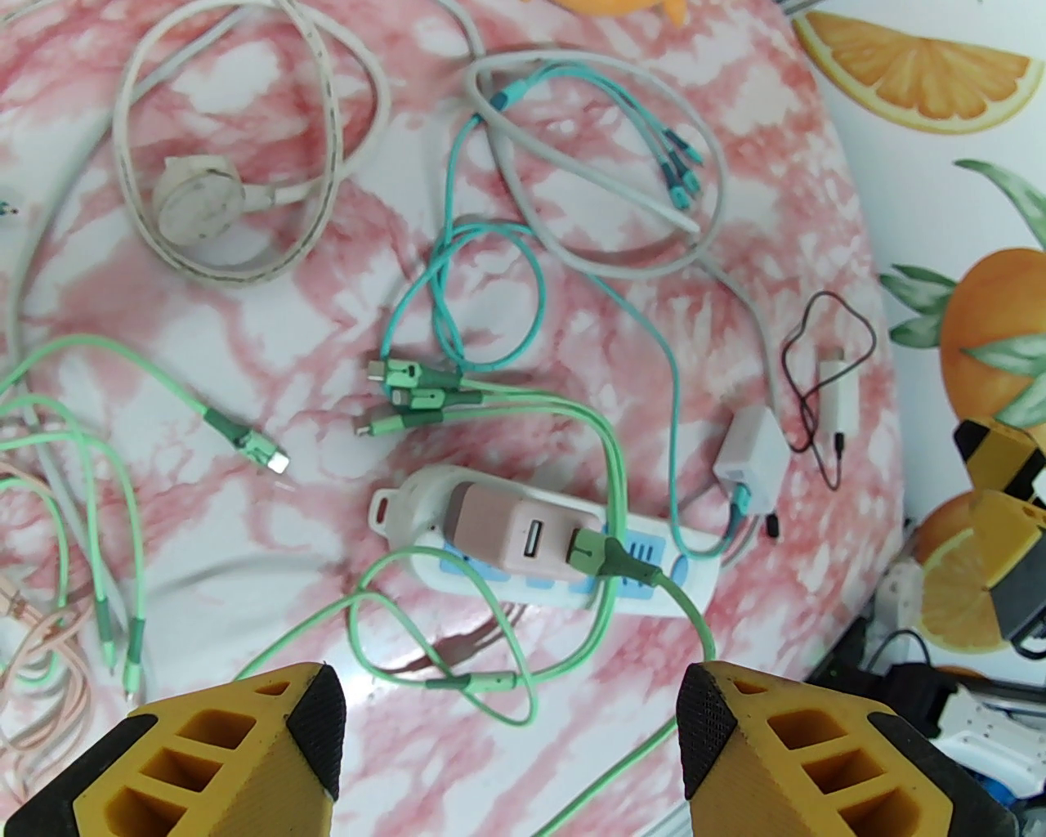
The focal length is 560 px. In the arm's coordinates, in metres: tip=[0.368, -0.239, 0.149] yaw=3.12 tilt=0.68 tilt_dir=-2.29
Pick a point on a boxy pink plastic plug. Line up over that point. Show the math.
Boxy pink plastic plug: at (506, 535)
Where the gripper would land: (319, 540)
Offset right in the picture: about 0.046 m
Offset up in the picture: about 0.011 m
Picture right, in the arm's axes = (cos(yaw), sin(yaw)) = (cos(3.12), sin(3.12)) = (-1.000, 0.022)
Picture up, in the arm's axes = (-sin(yaw), cos(yaw)) = (-0.022, -1.000)
Move = offset right * picture right + offset up * picture up = 0.046 * (-1.000, 0.022) + 0.011 * (-0.022, -1.000) = (-0.046, -0.010) m
Goal = tip + move = (0.368, -0.239) + (-0.046, -0.010) = (0.322, -0.249) m
Length of the move = sqrt((-0.046)^2 + (-0.010)^2) = 0.047 m
Lined up to begin with (within 0.02 m)? 0.047 >= 0.02, so no
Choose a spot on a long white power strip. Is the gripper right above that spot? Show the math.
Long white power strip: at (409, 503)
Where the gripper would land: (319, 540)
Offset right in the picture: about 0.033 m
Offset up in the picture: about 0.017 m
Picture right, in the arm's axes = (cos(yaw), sin(yaw)) = (cos(3.12), sin(3.12)) = (-1.000, 0.022)
Picture up, in the arm's axes = (-sin(yaw), cos(yaw)) = (-0.022, -1.000)
Move = offset right * picture right + offset up * picture up = 0.033 * (-1.000, 0.022) + 0.017 * (-0.022, -1.000) = (-0.033, -0.016) m
Goal = tip + move = (0.368, -0.239) + (-0.033, -0.016) = (0.335, -0.255) m
Length of the move = sqrt((-0.033)^2 + (-0.016)^2) = 0.037 m
Lined up (within 0.02 m)? 0.037 >= 0.02, so no
